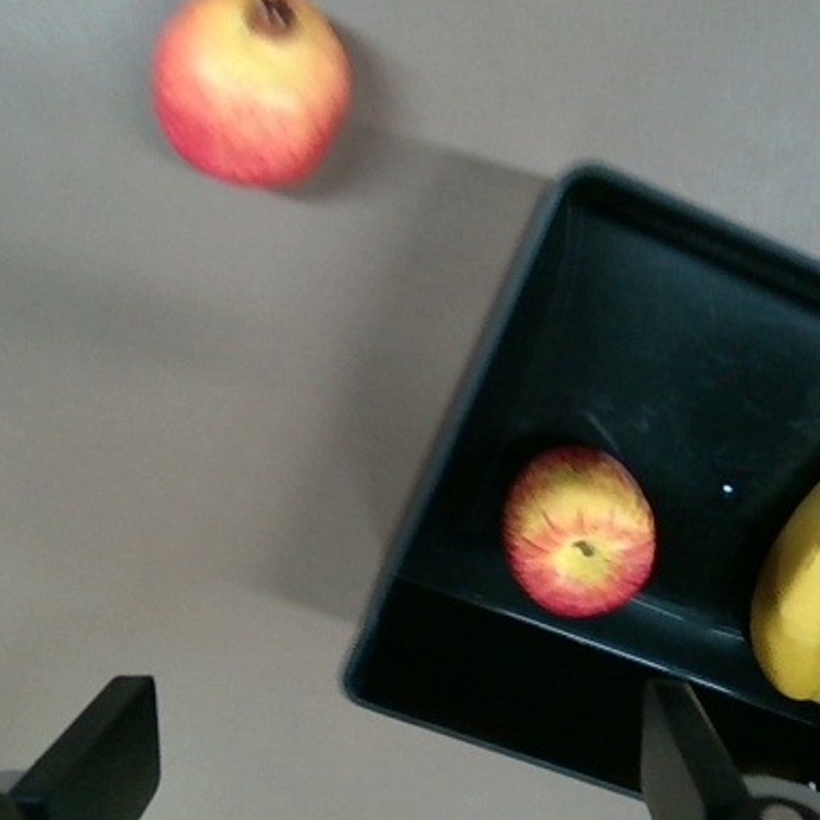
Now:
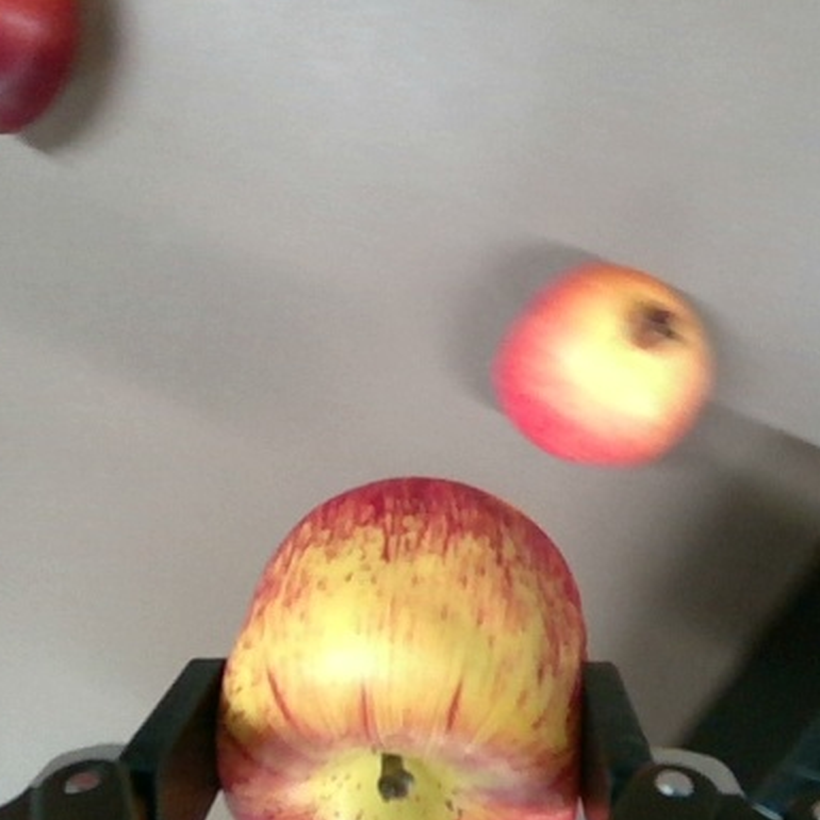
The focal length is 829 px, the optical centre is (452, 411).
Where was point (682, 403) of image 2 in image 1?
[318, 92]
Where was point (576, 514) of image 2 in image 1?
[284, 268]
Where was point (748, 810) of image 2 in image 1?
on the gripper
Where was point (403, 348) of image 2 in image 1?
[82, 117]
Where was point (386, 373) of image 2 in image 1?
[70, 147]
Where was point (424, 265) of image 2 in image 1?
[85, 24]
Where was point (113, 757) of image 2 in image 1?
on the gripper
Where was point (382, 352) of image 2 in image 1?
[61, 125]
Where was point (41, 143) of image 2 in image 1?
out of view
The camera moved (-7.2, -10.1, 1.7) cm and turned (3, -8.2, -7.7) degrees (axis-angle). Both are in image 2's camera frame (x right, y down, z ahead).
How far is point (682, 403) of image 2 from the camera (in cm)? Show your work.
In image 1: (318, 92)
Lens distortion: small
With the camera's turn undone = (318, 92) rotated by (-3, 8.2, 7.7) degrees = (479, 137)
Disparity in y = 137 - 403 = -266 px
Pixels from centre = 137 - 411 = -274 px
Depth = (focal length * move down - pixels from centre * move ahead) / disparity = (829 * (-10.1) - (-274) * 1.7) / (-266) = (-8372.9 - (-465.8)) / (-266) = -7907.1 / (-266) = 29.7 cm
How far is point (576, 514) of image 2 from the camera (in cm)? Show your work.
In image 1: (284, 268)
Lens distortion: small
With the camera's turn undone = (284, 268) rotated by (-3, 8.2, 7.7) degrees = (423, 302)
Disparity in y = 302 - 514 = -212 px
Pixels from centre = 302 - 411 = -109 px
Depth = (focal length * move down - pixels from centre * move ahead) / disparity = (829 * (-10.1) - (-109) * 1.7) / (-212) = (-8372.9 - (-185.3)) / (-212) = -8187.6 / (-212) = 38.6 cm
